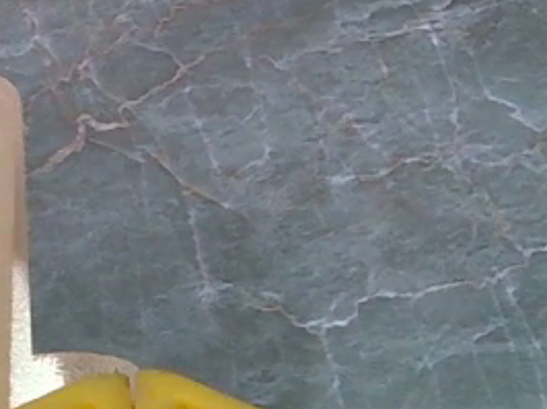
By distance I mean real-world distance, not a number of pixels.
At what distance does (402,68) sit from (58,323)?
0.333 ft

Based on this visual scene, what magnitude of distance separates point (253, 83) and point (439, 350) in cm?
7.0

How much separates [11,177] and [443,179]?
112 mm

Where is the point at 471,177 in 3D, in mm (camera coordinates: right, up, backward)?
(40, 6, -175)

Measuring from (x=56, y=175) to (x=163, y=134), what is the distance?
0.03m

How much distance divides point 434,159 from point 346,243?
2.6cm

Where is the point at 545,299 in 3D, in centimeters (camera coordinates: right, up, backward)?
(5.2, -1.8, -16.9)

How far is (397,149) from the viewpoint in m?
0.18

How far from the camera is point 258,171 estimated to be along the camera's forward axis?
187mm

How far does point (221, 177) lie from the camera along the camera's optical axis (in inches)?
7.46

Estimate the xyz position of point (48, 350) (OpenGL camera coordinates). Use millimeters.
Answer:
(-55, -36, -196)

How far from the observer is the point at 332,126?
0.18 metres

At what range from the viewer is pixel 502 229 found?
172 mm

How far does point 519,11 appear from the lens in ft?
0.58

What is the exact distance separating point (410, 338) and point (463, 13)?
0.07 m

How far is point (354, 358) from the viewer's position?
177mm

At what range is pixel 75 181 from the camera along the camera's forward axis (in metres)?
0.20

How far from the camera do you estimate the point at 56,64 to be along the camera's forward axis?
205 millimetres
